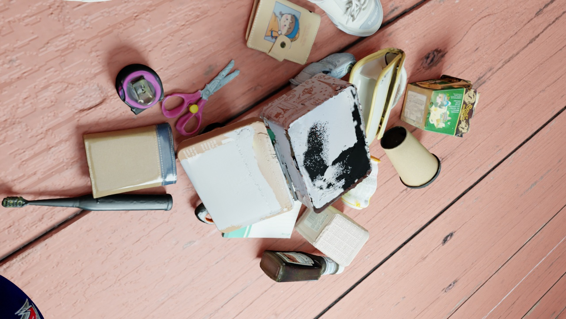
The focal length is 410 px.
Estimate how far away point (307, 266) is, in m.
0.790
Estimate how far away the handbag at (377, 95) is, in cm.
73.3
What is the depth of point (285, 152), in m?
0.559
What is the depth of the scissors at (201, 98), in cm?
58.6
